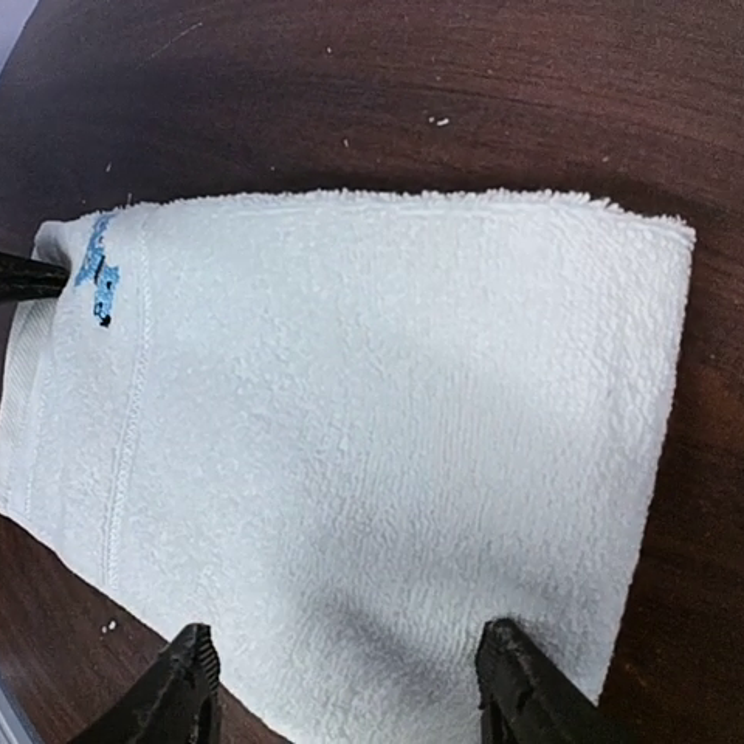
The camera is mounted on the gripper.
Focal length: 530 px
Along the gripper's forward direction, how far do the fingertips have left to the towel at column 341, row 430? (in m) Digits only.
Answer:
0.036
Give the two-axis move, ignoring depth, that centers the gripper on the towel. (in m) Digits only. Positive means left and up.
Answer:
[0.002, 0.029]
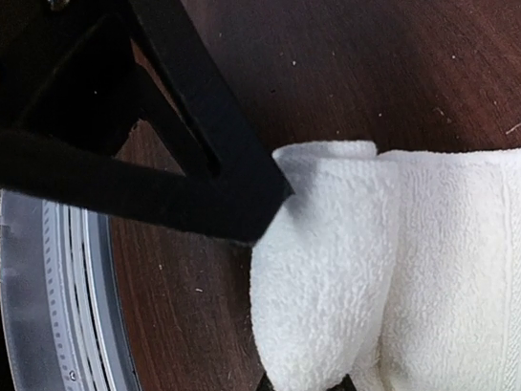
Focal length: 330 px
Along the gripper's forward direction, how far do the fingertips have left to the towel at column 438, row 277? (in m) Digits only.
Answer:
0.014
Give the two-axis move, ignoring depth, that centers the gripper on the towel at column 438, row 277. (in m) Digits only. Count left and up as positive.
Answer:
[-0.041, 0.029]
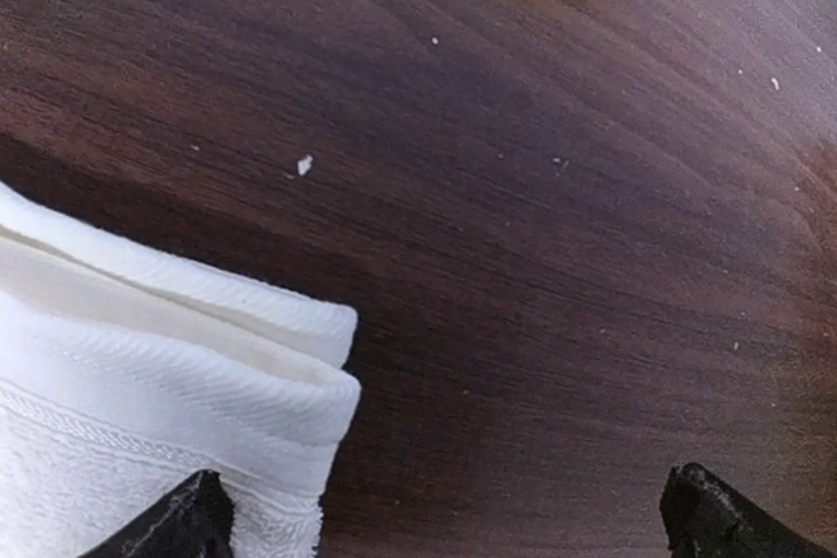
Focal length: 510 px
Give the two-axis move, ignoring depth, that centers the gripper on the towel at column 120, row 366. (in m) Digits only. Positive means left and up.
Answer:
[0.064, 0.029]
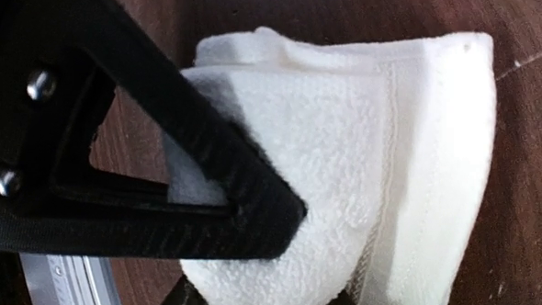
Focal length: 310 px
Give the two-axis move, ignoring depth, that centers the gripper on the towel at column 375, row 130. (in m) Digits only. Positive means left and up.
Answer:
[-0.028, 0.054]
